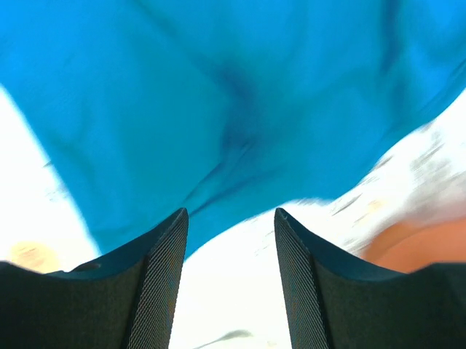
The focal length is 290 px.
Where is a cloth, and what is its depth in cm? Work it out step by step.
Location: (223, 109)
Opposite edges: (32, 128), (415, 128)
Size in pixels = 415 - 32 = 383 px
Physical size ≈ 27.1 cm
Distance = focal length · physical size / size in pixels = 290 · 27.1 / 383 = 20.5 cm
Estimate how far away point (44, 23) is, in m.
0.170
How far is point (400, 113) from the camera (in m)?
0.200
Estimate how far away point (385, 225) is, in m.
0.240
